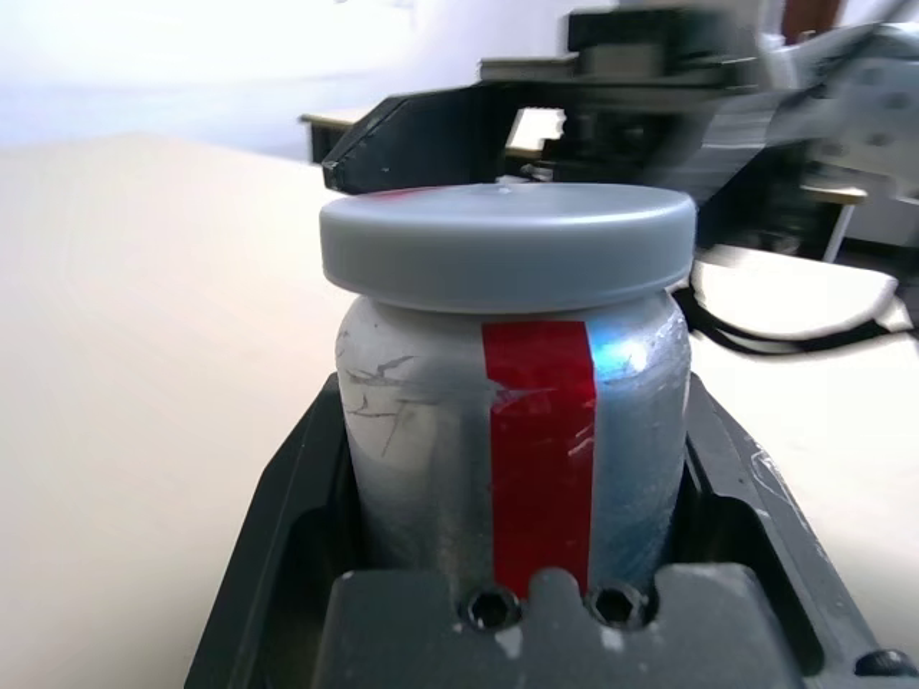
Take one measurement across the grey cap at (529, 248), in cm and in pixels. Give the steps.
Real size ≈ 5.3 cm
Edges: (322, 248), (692, 248)
Apparent size = 692 − 322 = 370 px
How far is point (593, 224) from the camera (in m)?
0.07
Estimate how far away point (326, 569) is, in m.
0.09
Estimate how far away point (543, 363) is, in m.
0.07
